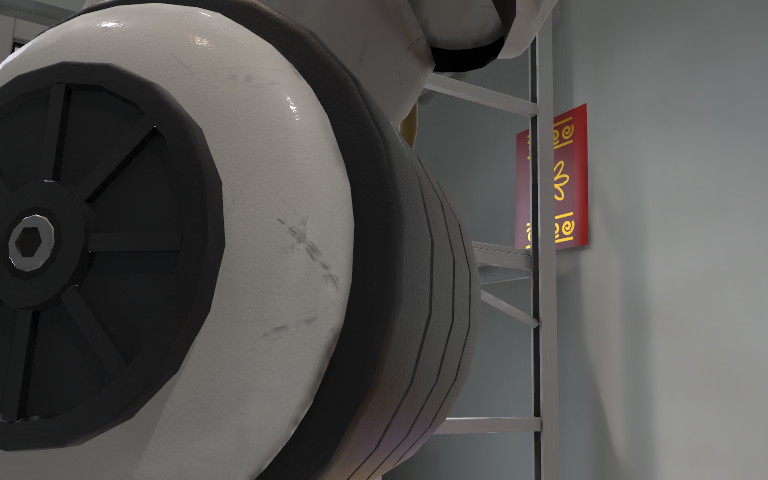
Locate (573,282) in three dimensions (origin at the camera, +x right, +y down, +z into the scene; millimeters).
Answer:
(385, 86, 1243)

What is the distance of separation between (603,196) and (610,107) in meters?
0.18

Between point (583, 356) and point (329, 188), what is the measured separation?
3.937 ft

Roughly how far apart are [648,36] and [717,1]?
137mm

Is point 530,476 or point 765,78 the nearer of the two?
point 765,78

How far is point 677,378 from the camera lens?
39.91 inches

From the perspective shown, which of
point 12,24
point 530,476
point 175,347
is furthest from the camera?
point 12,24

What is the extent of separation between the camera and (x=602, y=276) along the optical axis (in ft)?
3.87

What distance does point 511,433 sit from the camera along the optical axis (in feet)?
4.43

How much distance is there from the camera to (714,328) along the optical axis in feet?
3.18

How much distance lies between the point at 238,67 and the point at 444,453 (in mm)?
1582

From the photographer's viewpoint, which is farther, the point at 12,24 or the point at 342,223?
the point at 12,24

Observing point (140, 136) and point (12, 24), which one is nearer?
point (140, 136)

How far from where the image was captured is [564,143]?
1313mm

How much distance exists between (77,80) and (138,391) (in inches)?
1.95

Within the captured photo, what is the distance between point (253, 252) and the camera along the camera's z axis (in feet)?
0.28

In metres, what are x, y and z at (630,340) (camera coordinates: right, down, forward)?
(0.445, 0.181, 1.104)

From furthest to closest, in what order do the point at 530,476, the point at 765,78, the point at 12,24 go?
the point at 12,24 → the point at 530,476 → the point at 765,78

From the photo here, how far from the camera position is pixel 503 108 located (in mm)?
1242

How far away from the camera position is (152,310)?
0.278 feet

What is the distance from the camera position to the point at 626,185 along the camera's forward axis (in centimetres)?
115.5

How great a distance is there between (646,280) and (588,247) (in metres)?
0.15

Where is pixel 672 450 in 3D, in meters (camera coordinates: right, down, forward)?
(0.474, 0.346, 1.006)
